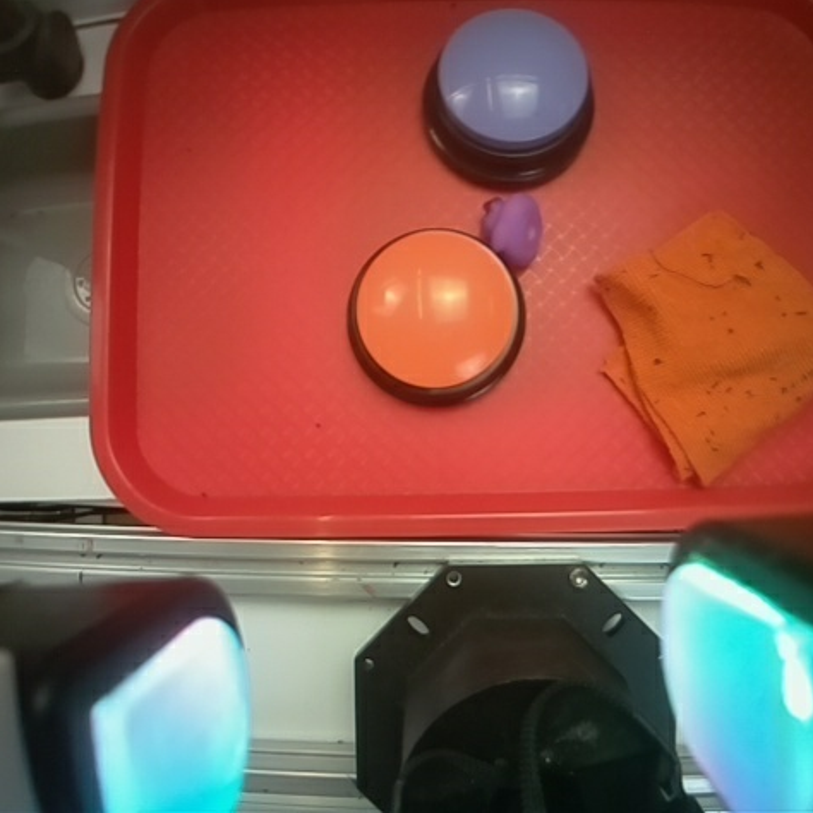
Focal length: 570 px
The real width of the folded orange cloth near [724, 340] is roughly 101mm.
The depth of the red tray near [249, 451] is 281mm.
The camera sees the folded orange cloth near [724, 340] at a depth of 256mm.
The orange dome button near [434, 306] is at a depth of 254mm.
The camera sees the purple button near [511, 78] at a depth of 259mm.
